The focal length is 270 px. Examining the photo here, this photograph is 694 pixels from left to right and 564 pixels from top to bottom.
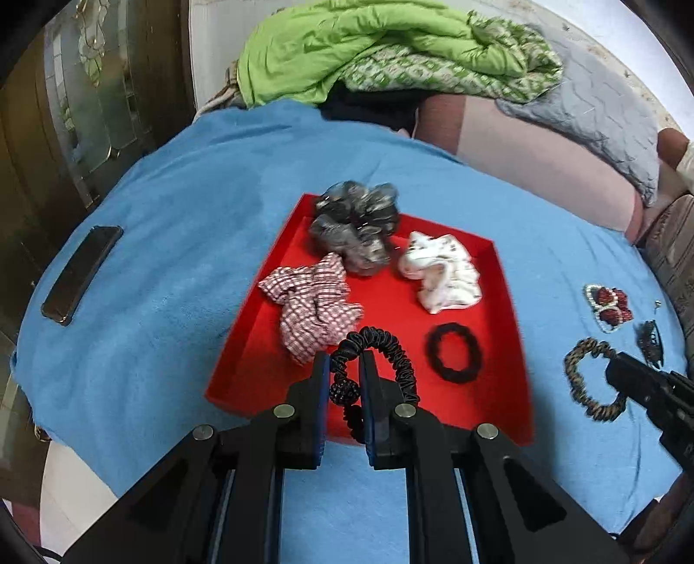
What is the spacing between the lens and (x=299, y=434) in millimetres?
72

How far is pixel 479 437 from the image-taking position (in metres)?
0.062

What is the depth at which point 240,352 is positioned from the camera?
188 millimetres

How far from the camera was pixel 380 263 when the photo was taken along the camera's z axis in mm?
243

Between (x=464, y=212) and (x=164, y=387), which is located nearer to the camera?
(x=164, y=387)

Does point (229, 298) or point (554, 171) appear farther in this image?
point (554, 171)

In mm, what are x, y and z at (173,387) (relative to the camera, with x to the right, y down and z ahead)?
(-136, 77, 169)

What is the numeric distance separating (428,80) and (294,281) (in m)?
0.563

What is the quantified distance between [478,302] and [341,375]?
0.201 m

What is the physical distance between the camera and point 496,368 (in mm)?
210

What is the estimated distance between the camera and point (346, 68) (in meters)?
0.482

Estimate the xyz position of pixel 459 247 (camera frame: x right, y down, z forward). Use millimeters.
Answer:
(122, -45, 263)

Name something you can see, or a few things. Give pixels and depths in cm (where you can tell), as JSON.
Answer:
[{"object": "green quilt", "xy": [347, 48]}, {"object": "dark phone", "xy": [81, 273]}, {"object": "blue bedcover", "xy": [182, 208], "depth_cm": 30.1}]

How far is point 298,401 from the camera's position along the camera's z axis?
0.087 m

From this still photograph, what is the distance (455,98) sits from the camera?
0.460 metres

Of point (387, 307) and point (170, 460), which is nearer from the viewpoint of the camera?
point (170, 460)

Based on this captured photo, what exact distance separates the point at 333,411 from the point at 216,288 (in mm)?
154

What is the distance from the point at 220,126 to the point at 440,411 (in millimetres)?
645
